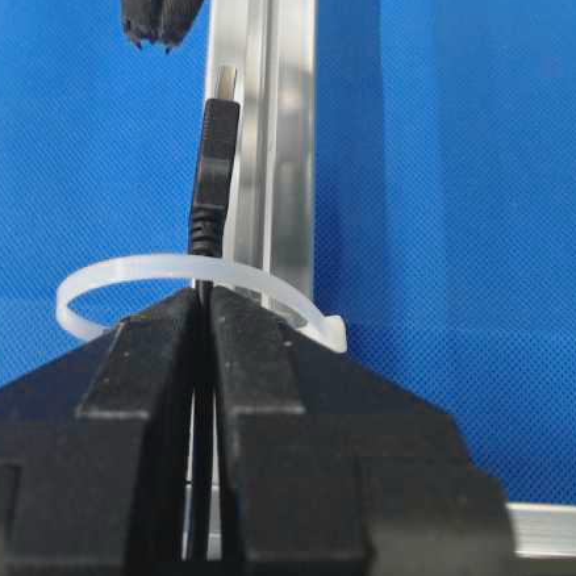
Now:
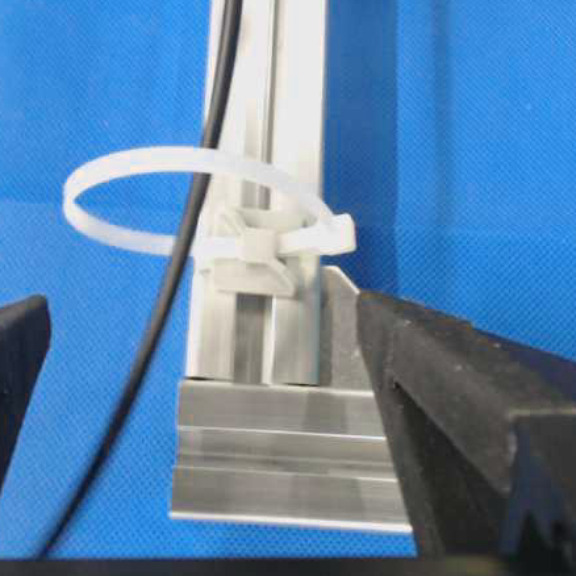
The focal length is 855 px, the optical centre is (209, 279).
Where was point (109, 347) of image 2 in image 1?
hidden
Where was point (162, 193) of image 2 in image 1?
[154, 290]
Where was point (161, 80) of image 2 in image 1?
[153, 178]
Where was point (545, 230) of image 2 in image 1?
[535, 327]
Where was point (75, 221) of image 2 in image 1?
[66, 323]
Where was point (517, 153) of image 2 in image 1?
[505, 250]
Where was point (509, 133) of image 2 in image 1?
[497, 231]
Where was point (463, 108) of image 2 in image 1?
[451, 206]
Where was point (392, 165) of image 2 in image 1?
[382, 262]
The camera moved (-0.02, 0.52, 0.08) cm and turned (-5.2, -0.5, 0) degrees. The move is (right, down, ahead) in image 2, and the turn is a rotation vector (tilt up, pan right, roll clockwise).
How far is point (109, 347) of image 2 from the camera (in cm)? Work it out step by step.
Same point in image 1: hidden, so can't triangulate
Depth by eye ≈ 22.0 cm
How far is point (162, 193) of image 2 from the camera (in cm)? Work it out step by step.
Same point in image 1: (154, 290)
Lens distortion: small
With the camera's turn undone = (154, 290) rotated by (5.2, 0.5, 0) degrees = (161, 212)
Shift in y = 212 − 193 = 19 px
Pixels from centre = 212 − 279 = -67 px
Depth = (focal length × move down − pixels from centre × move ahead) / shift = (855 × 0.52 − (-67) × 0.08) / 19 = (444.6 − (-5.36)) / 19 = 449.96 / 19 = 23.7 cm
